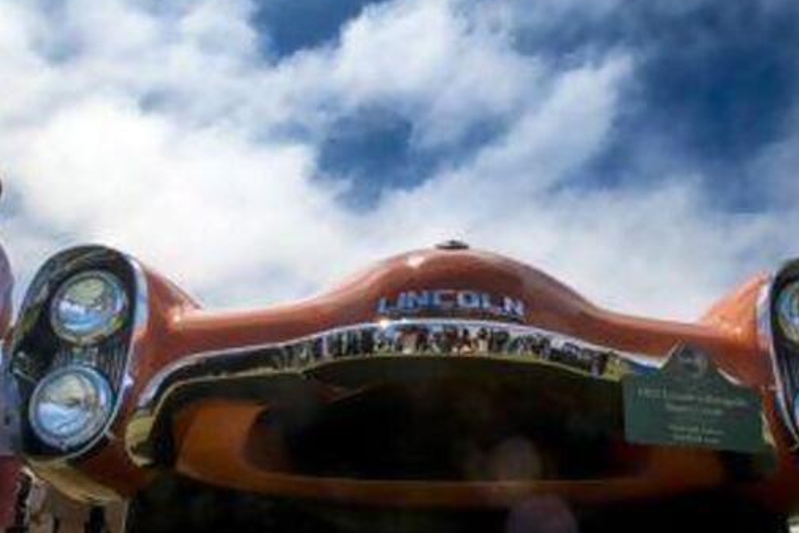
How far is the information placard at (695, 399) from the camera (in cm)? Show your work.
Edge pixels: (621, 399), (760, 399)
True size ~ 32.2 cm
Apparent size = 760 - 621 = 139 px
Focal length ~ 1090 px
Depth = focal length * true size / apparent size = 1090 * 32.2 / 139 = 252.5 cm
